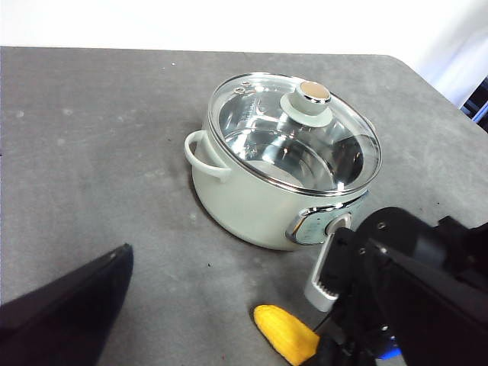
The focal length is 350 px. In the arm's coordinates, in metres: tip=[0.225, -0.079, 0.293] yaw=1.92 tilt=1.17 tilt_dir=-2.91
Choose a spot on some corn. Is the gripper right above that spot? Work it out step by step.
Corn: at (290, 337)
Spot straight below the gripper: below the image
Error right in the image ~ 0.103 m
Error up in the image ~ 0.070 m
Image right, in the arm's axes = (cos(yaw), sin(yaw)) = (cos(1.92), sin(1.92)) = (-0.342, 0.940)
Image up, in the arm's axes = (-sin(yaw), cos(yaw)) = (-0.940, -0.342)
Move = error right * image right + error up * image up = 0.103 * (-0.342, 0.940) + 0.070 * (-0.940, -0.342) = (-0.101, 0.073) m
Target = tip + move = (0.225, -0.079) + (-0.101, 0.073) = (0.124, -0.006) m
Distance to move = sqrt((-0.101)**2 + 0.073**2) = 0.125 m
Lined up (within 0.02 m)? 0.125 >= 0.02, so no
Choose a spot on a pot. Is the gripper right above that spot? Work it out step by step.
Pot: at (285, 162)
Spot straight below the gripper: below the image
Error right in the image ~ 0.121 m
Error up in the image ~ 0.349 m
Image right, in the arm's axes = (cos(yaw), sin(yaw)) = (cos(1.92), sin(1.92)) = (-0.342, 0.940)
Image up, in the arm's axes = (-sin(yaw), cos(yaw)) = (-0.940, -0.342)
Move = error right * image right + error up * image up = 0.121 * (-0.342, 0.940) + 0.349 * (-0.940, -0.342) = (-0.369, -0.006) m
Target = tip + move = (0.225, -0.079) + (-0.369, -0.006) = (-0.144, -0.085) m
Distance to move = sqrt((-0.369)**2 + (-0.006)**2) = 0.369 m
Lined up (within 0.02 m)? 0.369 >= 0.02, so no
